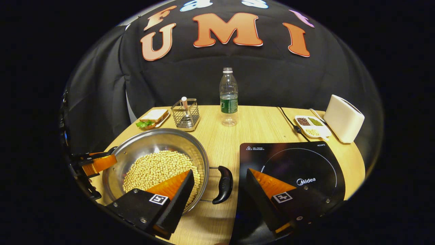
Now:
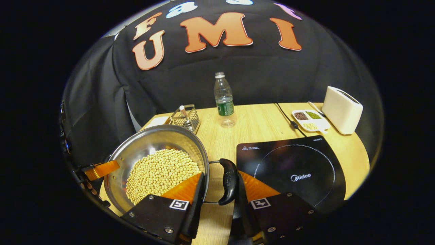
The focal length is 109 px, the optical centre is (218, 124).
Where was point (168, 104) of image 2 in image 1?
[167, 97]
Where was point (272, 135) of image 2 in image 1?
[275, 138]
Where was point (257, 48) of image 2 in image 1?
[266, 50]
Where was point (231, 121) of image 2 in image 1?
[233, 121]
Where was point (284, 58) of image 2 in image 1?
[291, 63]
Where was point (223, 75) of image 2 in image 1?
[231, 71]
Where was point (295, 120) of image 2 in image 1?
[297, 125]
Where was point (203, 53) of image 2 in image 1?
[211, 49]
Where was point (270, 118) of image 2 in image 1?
[272, 121]
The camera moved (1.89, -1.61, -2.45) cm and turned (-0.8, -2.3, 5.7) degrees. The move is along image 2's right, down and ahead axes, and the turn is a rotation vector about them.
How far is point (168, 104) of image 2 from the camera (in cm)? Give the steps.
Match in image 1: (167, 97)
Lens distortion: too large to triangulate
Estimated depth ≈ 65.7 cm
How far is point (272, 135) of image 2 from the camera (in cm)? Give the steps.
Match in image 1: (275, 138)
Lens distortion: too large to triangulate
Estimated depth ≈ 35.1 cm
